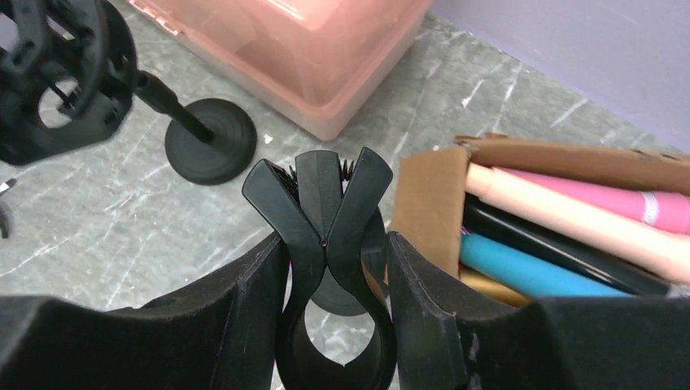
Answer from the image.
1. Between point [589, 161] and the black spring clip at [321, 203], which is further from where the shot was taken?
point [589, 161]
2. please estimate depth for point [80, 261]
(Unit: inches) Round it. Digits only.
16
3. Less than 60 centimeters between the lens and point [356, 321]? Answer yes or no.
yes
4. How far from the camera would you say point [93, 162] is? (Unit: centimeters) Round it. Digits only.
43
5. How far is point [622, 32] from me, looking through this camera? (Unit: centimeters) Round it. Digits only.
35
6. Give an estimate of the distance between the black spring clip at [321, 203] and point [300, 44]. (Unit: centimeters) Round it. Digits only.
18
